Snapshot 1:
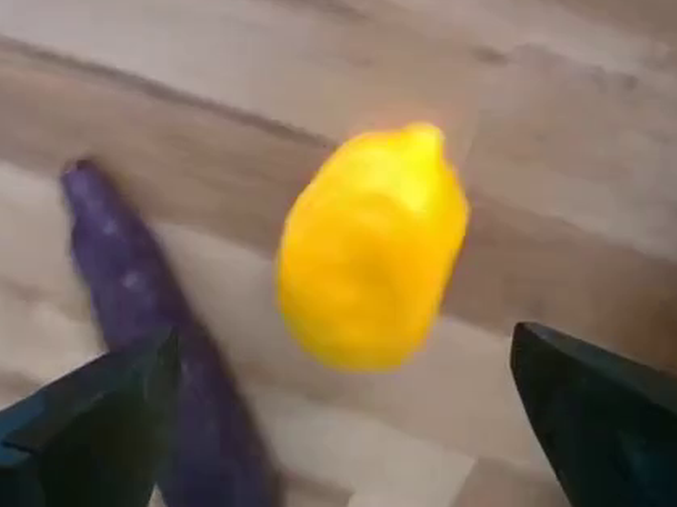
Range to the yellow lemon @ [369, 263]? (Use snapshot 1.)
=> 129 mm
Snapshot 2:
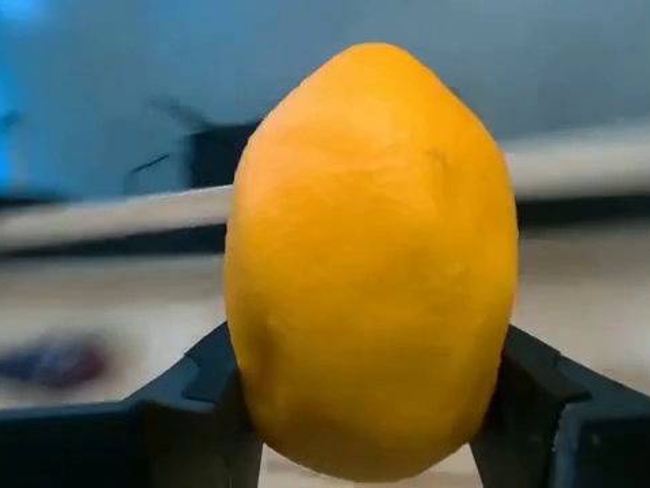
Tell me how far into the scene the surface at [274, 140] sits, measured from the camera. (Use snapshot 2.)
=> 68 mm
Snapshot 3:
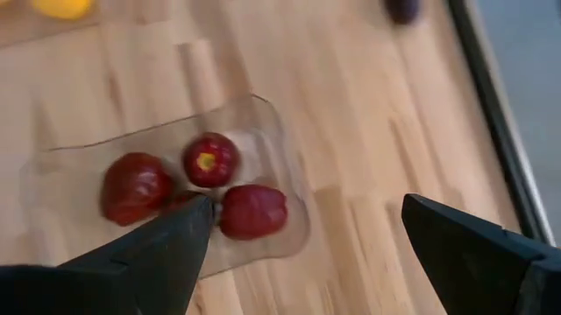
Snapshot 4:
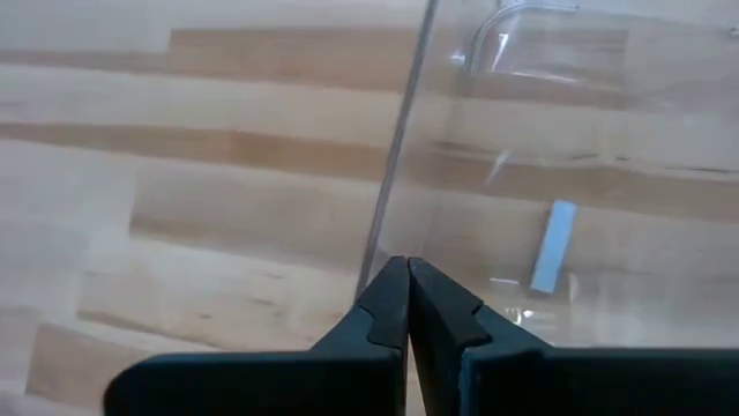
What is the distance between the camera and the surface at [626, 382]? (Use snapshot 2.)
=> 195 mm
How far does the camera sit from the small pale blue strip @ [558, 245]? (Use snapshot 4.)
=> 164 mm
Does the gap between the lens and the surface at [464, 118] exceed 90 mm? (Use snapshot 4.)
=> yes
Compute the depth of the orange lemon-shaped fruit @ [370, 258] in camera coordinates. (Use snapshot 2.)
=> 61 mm
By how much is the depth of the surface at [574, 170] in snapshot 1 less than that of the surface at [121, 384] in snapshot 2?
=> 158 mm
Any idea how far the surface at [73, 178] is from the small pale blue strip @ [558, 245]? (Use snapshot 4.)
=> 253 mm
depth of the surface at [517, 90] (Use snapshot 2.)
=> 212 mm
